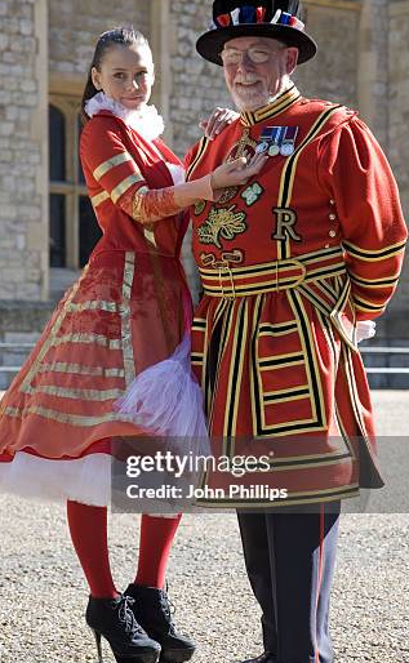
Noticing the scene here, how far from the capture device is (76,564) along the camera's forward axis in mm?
8722

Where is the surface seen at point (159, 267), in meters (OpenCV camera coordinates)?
(-0.10, -0.15, 6.34)

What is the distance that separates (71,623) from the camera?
708 cm

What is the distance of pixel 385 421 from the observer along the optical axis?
737 inches

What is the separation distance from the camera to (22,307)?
87.7 feet

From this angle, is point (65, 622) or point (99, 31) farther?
point (99, 31)

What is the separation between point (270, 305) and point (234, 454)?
327 millimetres

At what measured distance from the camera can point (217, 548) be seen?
935cm

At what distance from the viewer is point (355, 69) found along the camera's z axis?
33179mm

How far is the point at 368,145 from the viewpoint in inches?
227

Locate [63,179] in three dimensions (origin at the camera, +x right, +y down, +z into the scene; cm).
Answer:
(-151, -163, 2947)

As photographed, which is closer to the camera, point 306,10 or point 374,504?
point 374,504

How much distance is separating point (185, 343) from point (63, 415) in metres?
0.34

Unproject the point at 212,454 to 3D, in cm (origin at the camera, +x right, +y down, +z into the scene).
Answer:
(2, 26, 584)

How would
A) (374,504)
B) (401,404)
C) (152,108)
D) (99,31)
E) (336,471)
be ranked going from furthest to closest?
(99,31)
(401,404)
(374,504)
(152,108)
(336,471)

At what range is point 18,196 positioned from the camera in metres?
27.0

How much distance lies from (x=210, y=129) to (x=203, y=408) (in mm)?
749

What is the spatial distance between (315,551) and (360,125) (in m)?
0.91

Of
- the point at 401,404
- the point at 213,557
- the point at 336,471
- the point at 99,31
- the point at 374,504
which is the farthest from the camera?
the point at 99,31

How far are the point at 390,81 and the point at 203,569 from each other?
25.2 meters

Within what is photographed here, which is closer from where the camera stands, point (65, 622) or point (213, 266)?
point (213, 266)

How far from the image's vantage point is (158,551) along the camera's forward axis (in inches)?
252

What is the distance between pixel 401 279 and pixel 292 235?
2787cm
